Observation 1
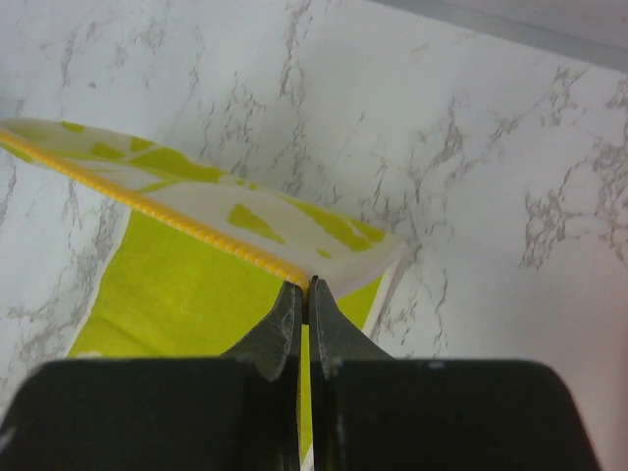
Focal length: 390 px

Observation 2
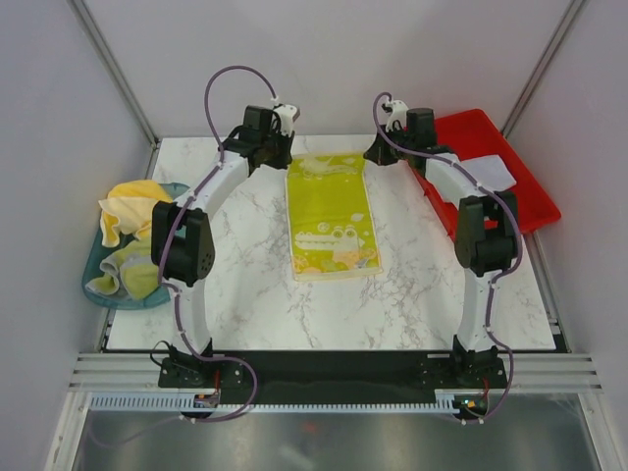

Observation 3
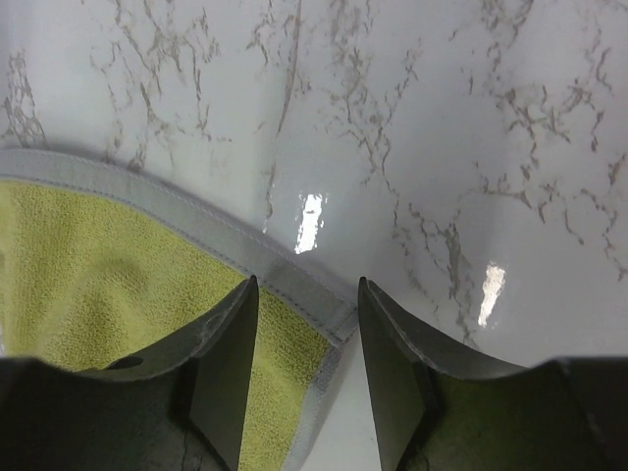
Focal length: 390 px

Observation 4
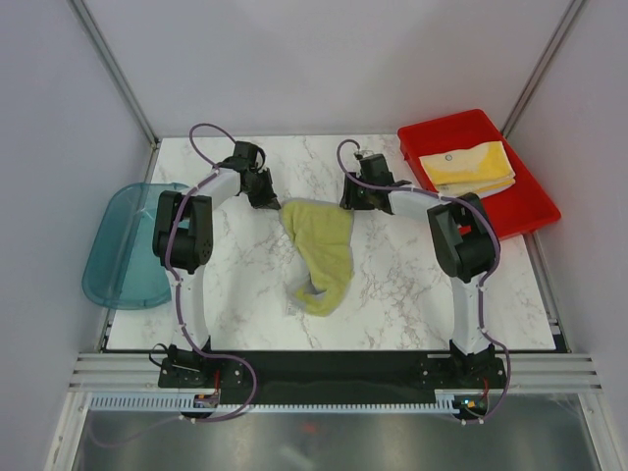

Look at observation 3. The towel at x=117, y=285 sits 18.7 centimeters from the camera.
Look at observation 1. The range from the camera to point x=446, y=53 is 28.2 centimeters.
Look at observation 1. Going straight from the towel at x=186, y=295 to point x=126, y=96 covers 22.0 centimeters.
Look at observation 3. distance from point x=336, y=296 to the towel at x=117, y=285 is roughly 10.9 centimeters
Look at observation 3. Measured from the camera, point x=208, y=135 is 16.6 centimeters away.
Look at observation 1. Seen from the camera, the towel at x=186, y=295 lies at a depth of 31.8 centimeters.
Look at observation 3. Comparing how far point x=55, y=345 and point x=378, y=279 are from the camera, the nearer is point x=378, y=279.
